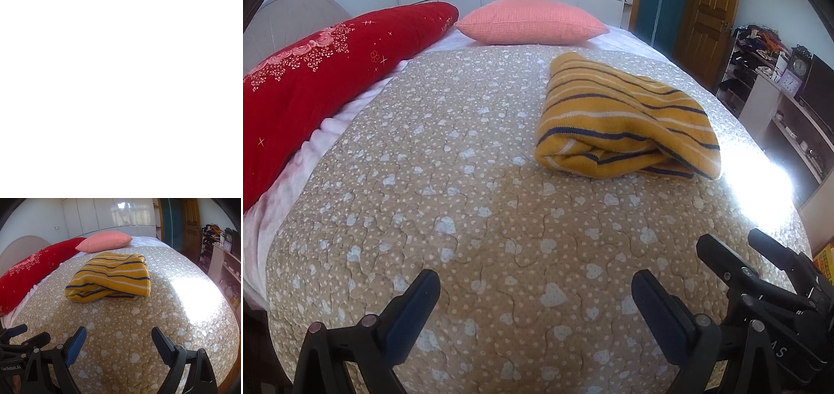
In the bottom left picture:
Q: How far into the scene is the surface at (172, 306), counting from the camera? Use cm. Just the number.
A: 17.8
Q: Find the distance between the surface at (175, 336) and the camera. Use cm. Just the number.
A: 13.1
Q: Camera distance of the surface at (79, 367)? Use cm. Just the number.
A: 11.9
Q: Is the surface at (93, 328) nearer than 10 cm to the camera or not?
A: No.
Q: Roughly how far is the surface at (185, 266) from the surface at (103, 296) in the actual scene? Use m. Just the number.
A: 0.370
